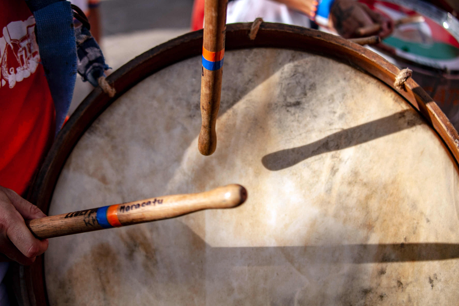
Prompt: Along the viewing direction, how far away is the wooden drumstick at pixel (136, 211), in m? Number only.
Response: 0.489

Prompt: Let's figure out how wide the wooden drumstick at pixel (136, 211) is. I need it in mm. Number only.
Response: 27

